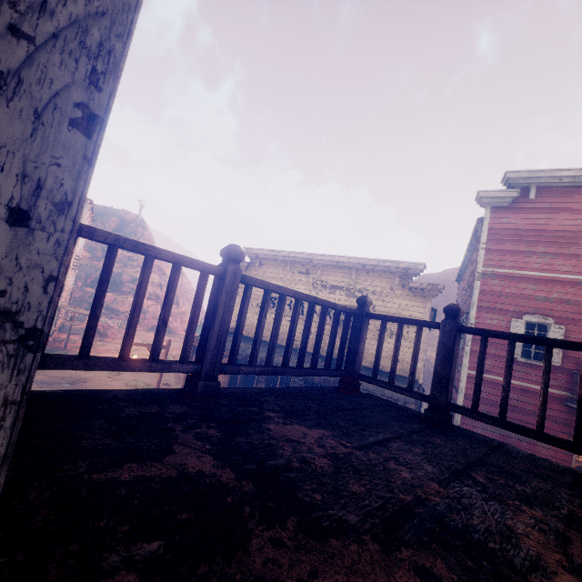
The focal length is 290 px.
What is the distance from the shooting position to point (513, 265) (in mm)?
10977

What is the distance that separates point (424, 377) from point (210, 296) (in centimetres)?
3329

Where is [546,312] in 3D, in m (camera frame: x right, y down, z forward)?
(9.06, 0.76, 10.30)

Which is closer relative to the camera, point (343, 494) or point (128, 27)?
point (128, 27)

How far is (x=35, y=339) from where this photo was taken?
637mm

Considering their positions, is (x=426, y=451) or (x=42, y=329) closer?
(x=42, y=329)

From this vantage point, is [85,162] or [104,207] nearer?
[85,162]

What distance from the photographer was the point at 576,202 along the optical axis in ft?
34.5

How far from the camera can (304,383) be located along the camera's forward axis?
1347 centimetres

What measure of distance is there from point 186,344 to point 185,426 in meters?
0.62

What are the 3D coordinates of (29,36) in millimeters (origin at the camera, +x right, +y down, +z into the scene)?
(-537, -522, 597)

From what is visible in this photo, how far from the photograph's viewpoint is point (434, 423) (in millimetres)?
2621

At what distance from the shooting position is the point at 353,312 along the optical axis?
10.8 ft

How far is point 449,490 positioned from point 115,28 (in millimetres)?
2118

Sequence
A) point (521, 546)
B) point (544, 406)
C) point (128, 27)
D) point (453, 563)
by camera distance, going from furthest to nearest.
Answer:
point (544, 406) > point (521, 546) > point (453, 563) > point (128, 27)

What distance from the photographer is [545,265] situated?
10578 millimetres

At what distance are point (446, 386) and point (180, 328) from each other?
46.8 metres

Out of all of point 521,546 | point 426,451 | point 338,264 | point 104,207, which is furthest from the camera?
point 104,207

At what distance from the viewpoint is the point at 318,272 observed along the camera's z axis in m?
14.1

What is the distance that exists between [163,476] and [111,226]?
69.6 m

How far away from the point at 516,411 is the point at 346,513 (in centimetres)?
1239

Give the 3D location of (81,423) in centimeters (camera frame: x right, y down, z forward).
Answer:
(-96, 60, 133)

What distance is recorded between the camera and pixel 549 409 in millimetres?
9820
